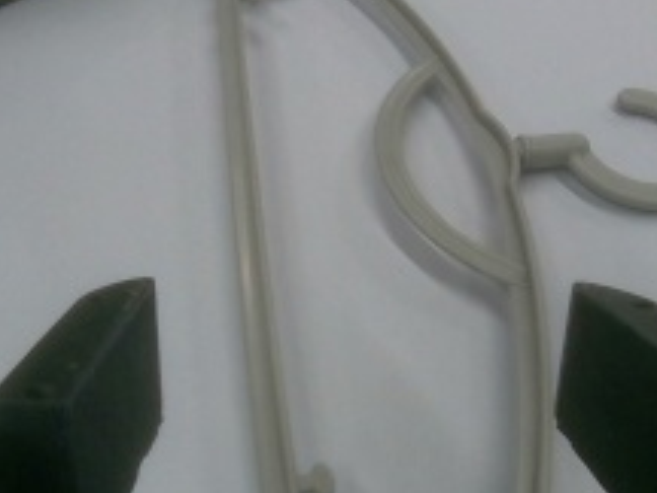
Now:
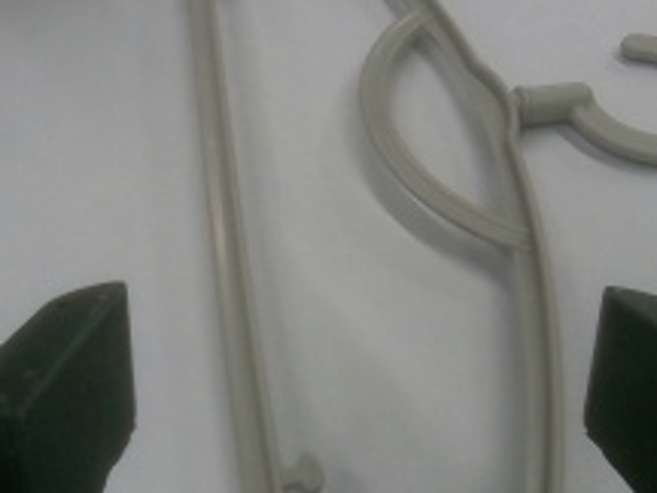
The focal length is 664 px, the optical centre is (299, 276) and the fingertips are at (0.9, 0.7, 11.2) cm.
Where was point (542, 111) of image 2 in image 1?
[542, 157]
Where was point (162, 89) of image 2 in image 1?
[193, 125]
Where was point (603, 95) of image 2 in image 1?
[598, 145]
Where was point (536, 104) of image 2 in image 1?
[537, 151]
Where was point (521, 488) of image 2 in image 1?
out of view
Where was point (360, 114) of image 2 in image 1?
[375, 156]
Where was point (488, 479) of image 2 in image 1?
[483, 491]
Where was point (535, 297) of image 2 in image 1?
[530, 328]
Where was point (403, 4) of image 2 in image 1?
[416, 54]
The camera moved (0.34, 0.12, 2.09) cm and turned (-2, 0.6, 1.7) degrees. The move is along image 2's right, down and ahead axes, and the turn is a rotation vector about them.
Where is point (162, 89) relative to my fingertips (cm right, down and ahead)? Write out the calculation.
Match in image 1: (193, 125)
Lens distortion: small
With the camera's turn undone = (193, 125) rotated by (2, -0.6, -1.7) degrees = (180, 103)
Parallax in x = 180 - 162 = 18 px
Pixels from centre = 180 - 299 = -119 px
Depth = (focal length * move right - pixels from centre * move ahead) / parallax = (664 * 0.34 - (-119) * 2.09) / 18 = (225.76 - (-248.71)) / 18 = 474.47 / 18 = 26.4 cm
Right of the camera = (x - centre x) * depth / focal length = (162 - 299) * 26.4 / 664 = -5.4 cm
Down from the camera = (y - centre y) * depth / focal length = (89 - 276) * 26.4 / 664 = -7.4 cm
Offset = (right, down, depth) - fingertips = (-5.4, -7.4, 26.4) - (0.9, 0.7, 11.2) = (-6.3, -8.1, 15.2) cm
Between the fingers? no
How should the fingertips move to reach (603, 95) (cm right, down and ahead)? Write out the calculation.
Match in image 1: (598, 145)
Lens distortion: small
With the camera's turn undone = (598, 145) rotated by (2, -0.6, -1.7) degrees = (588, 113)
Parallax in y = 113 - 95 = 18 px
Pixels from centre = 113 - 276 = -163 px
Depth = (focal length * move down - pixels from centre * move ahead) / parallax = (664 * 0.12 - (-163) * 2.09) / 18 = (79.68 - (-340.67)) / 18 = 420.35 / 18 = 23.4 cm
Right of the camera = (x - centre x) * depth / focal length = (603 - 299) * 23.4 / 664 = 10.7 cm
Down from the camera = (y - centre y) * depth / focal length = (95 - 276) * 23.4 / 664 = -6.4 cm
Offset = (right, down, depth) - fingertips = (10.7, -6.4, 23.4) - (0.9, 0.7, 11.2) = (9.8, -7.1, 12.2) cm
Between the fingers? no
